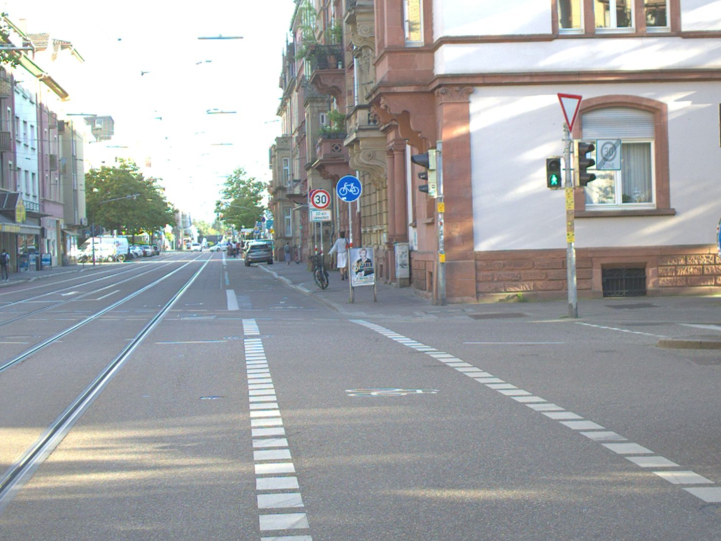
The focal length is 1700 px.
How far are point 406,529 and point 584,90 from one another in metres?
28.8

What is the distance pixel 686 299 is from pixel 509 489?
83.5ft

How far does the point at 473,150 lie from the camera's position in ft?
120

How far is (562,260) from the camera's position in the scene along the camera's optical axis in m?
36.6

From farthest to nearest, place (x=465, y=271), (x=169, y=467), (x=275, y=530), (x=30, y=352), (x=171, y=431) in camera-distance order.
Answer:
(x=465, y=271) > (x=30, y=352) > (x=171, y=431) > (x=169, y=467) > (x=275, y=530)

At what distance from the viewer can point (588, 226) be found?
103 ft

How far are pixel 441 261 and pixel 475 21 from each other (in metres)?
6.29

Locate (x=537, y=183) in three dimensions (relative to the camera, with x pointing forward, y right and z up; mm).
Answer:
(36610, 3808, 1847)

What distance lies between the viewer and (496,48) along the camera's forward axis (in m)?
36.5

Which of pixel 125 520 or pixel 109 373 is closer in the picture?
pixel 125 520

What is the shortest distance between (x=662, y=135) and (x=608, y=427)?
24787 mm

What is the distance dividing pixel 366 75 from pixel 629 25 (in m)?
31.5

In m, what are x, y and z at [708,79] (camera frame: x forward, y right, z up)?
(36.84, 7.50, 4.10)

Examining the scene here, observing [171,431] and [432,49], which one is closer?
[171,431]

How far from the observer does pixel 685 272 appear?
3679 cm

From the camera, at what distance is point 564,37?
120 ft

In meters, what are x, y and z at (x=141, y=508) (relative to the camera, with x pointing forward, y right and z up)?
(9.63, -1.24, -1.34)

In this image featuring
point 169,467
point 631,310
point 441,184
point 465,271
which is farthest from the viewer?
point 441,184

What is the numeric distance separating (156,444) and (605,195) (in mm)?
25878

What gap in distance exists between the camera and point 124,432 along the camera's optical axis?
44.4ft

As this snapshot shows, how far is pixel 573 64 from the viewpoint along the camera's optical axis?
36.7 meters

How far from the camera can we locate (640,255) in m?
36.7

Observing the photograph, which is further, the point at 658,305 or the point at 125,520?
the point at 658,305
